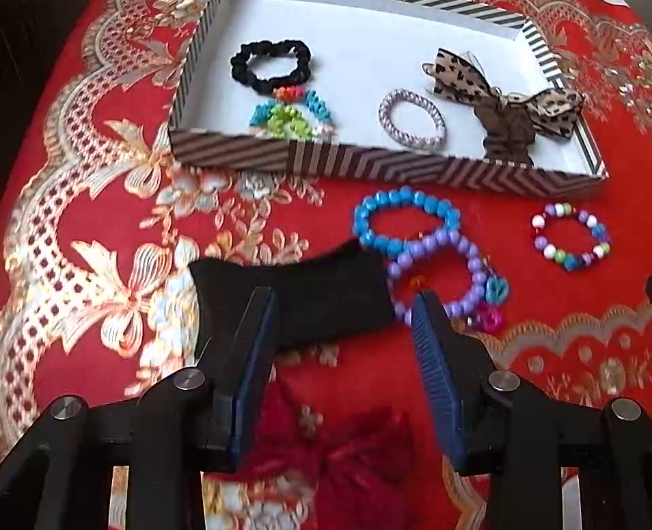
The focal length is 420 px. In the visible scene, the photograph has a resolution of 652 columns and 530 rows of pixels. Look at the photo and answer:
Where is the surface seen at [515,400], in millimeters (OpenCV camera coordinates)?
(37, 28, 75)

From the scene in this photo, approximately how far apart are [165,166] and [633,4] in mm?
1231

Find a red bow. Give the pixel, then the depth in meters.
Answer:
[349,480], 0.187 meters

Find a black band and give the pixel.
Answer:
[294,295]

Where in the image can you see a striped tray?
[390,165]

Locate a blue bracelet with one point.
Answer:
(404,196)

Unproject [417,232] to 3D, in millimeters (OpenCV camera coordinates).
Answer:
(59, -20, 268)

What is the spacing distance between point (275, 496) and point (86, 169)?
24.0 cm

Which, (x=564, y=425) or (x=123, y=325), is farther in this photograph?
(x=123, y=325)

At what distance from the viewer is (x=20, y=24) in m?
0.35

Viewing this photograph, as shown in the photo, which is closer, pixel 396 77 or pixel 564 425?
pixel 564 425

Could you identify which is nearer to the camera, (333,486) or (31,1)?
(333,486)

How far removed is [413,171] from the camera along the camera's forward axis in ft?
0.88

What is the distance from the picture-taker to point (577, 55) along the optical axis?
0.41m

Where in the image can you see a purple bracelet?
(476, 265)

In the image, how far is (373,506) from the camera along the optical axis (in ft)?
0.59

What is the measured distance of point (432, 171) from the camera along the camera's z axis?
0.27 metres

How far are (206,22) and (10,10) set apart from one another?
0.959 ft

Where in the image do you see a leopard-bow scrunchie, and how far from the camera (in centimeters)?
[513,111], 31.1 centimeters

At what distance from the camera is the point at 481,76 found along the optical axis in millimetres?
306

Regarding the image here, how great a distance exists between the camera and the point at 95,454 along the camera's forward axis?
0.230 ft

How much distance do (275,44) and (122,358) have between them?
265mm

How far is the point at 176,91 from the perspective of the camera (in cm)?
24.4
